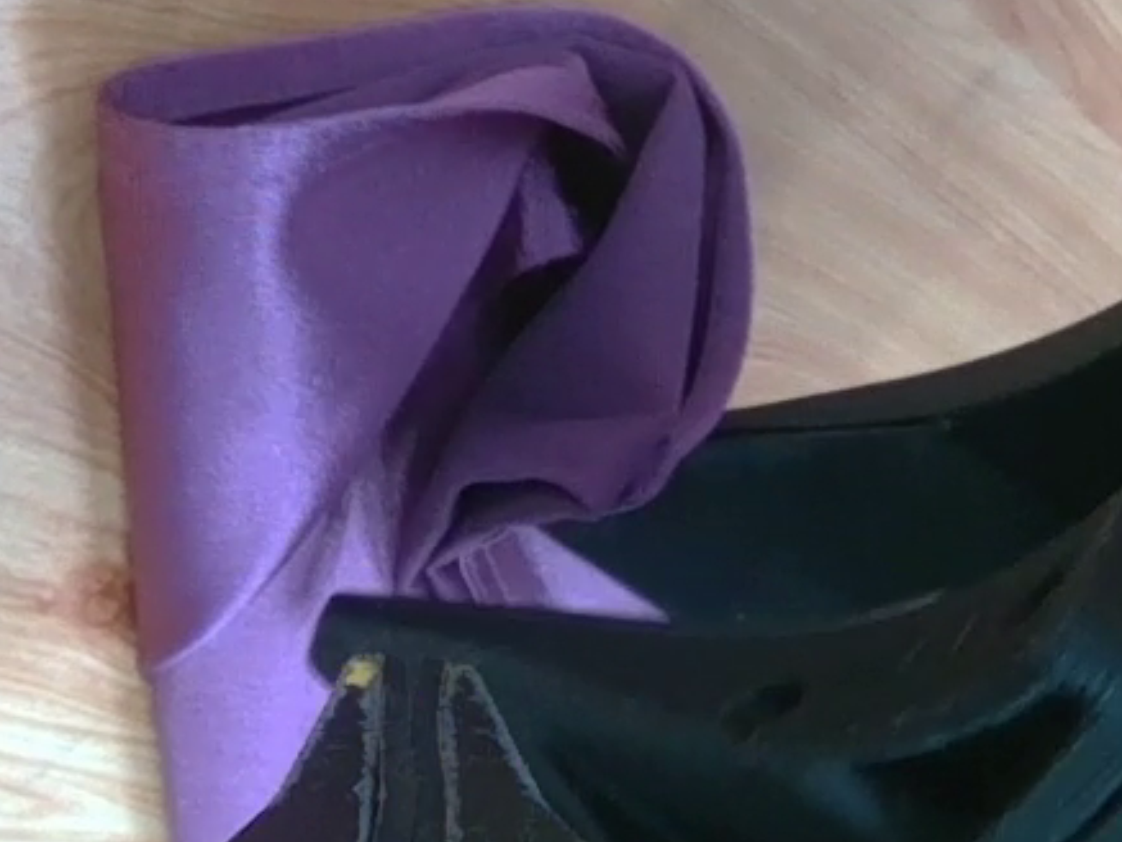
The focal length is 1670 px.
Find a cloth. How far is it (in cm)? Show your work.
Position in the image: (427, 211)
Endpoints: (126, 462), (724, 405)
Size in the image = sqrt((724 - 126)^2 + (462 - 405)^2) = 601 px
Physical size ≈ 7.8 cm
Distance = focal length * physical size / size in the image = 1670 * 7.8 / 601 = 21.7 cm
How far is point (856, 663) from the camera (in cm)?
15.9
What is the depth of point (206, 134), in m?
0.19
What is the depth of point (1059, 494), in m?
0.20
